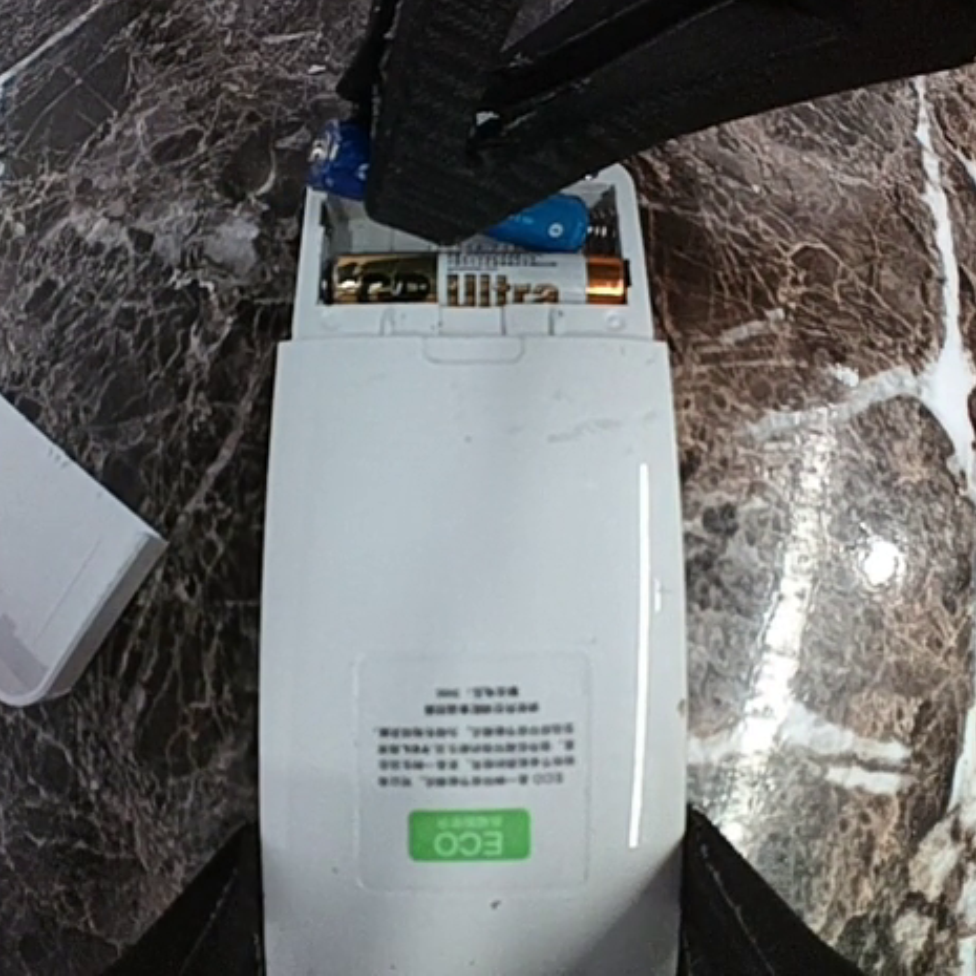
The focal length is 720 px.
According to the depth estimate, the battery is 10 cm from the camera.
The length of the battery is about 4 cm.
